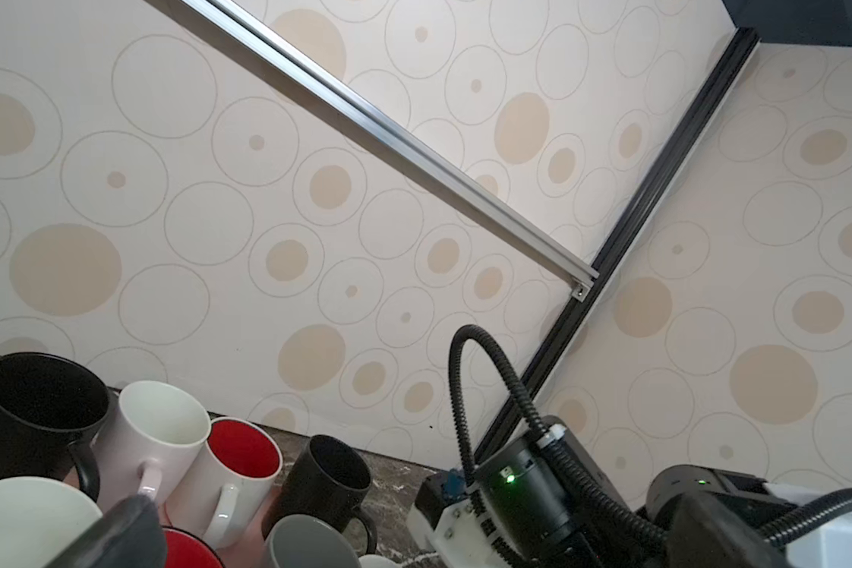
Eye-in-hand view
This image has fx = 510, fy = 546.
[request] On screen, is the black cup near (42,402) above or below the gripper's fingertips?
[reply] In the photo, the black cup near (42,402) is above the gripper's fingertips.
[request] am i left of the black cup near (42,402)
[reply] nope
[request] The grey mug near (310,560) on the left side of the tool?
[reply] yep
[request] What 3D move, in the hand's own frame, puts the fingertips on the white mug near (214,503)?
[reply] Measured from the fingertips in the end effector's frame, the white mug near (214,503) lies 7.1 in to the left, 12.7 in down and 9.7 in forward.
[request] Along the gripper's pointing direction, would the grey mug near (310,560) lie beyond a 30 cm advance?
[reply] nope
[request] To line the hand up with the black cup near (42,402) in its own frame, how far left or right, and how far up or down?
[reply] The gripper should go 11.8 in to the left and 8.3 in down.
